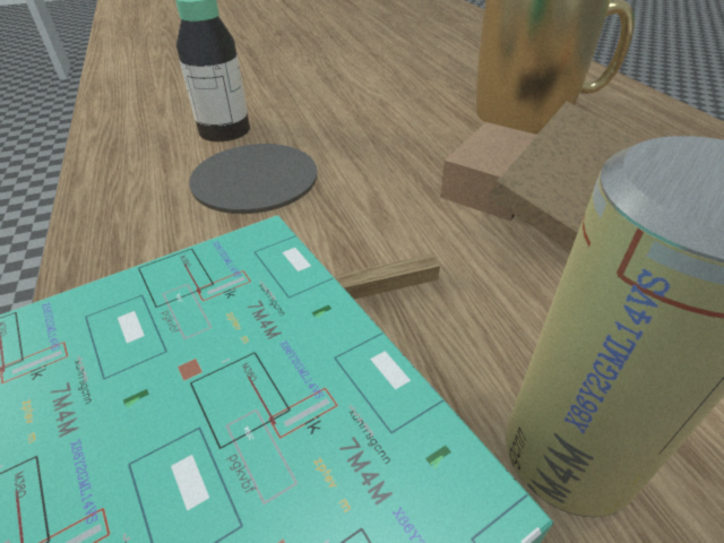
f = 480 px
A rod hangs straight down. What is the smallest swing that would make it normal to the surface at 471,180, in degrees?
90 deg.

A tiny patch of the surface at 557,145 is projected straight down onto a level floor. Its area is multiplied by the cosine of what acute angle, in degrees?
18 deg.

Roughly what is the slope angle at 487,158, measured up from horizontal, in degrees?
0 deg.

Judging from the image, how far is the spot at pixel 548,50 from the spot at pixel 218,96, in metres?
0.264 m.

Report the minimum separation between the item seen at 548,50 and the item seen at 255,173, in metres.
0.167 m.

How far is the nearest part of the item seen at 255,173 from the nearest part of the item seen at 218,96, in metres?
0.022 m.

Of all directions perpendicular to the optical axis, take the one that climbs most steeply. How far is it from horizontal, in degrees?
48 deg.

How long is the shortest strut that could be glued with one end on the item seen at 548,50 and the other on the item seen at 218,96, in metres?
0.207 m.

